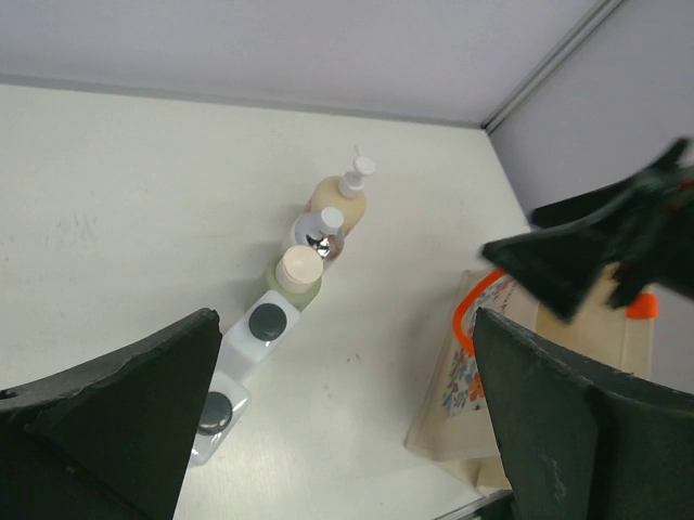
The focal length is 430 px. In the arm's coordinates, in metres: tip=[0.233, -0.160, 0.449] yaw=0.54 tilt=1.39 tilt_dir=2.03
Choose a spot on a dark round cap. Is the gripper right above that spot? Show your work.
Dark round cap: at (268, 319)
Going straight down, the gripper lands at: (224, 416)
Offset right in the image ≈ 0.027 m
Offset up in the image ≈ 0.092 m
Image right, in the arm's axes = (cos(yaw), sin(yaw)) = (cos(0.54), sin(0.54)) = (0.858, 0.514)
Image up, in the arm's axes = (-sin(yaw), cos(yaw)) = (-0.514, 0.858)
Move = offset right × image right + offset up × image up = 0.027 × (0.858, 0.514) + 0.092 × (-0.514, 0.858) = (-0.024, 0.093) m
Target = tip + move = (0.233, -0.160) + (-0.024, 0.093) = (0.209, -0.067) m
Distance to move = √((-0.024)² + 0.093²) = 0.096 m
Lined up (within 0.02 m)? 0.096 ≥ 0.02, so no
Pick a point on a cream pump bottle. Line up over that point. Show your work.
Cream pump bottle: at (338, 192)
Going straight down, the gripper lands at: (224, 416)
Offset right in the image ≈ 0.112 m
Offset up in the image ≈ 0.301 m
Image right, in the arm's axes = (cos(yaw), sin(yaw)) = (cos(0.54), sin(0.54)) = (0.858, 0.514)
Image up, in the arm's axes = (-sin(yaw), cos(yaw)) = (-0.514, 0.858)
Move = offset right × image right + offset up × image up = 0.112 × (0.858, 0.514) + 0.301 × (-0.514, 0.858) = (-0.059, 0.316) m
Target = tip + move = (0.233, -0.160) + (-0.059, 0.316) = (0.174, 0.156) m
Distance to move = √((-0.059)² + 0.316²) = 0.321 m
Already lined up (within 0.02 m)? 0.321 ≥ 0.02, so no
